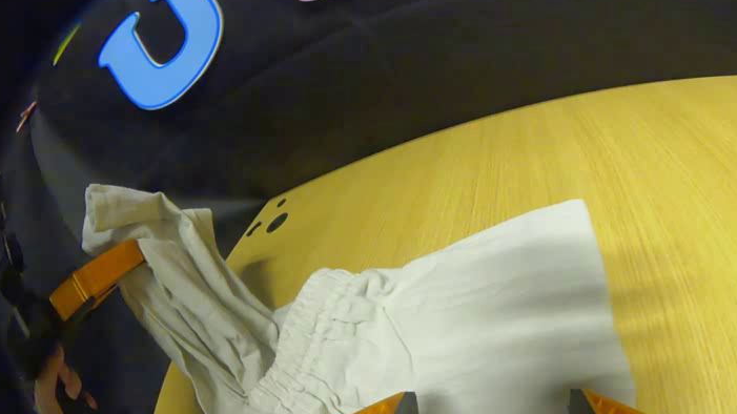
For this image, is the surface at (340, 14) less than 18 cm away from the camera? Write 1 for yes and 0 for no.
0
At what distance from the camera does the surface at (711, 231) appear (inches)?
Estimated at 5.8 in.
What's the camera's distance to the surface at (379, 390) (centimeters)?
The surface at (379, 390) sits about 20.1 cm away.
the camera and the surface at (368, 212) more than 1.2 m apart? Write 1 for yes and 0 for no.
0
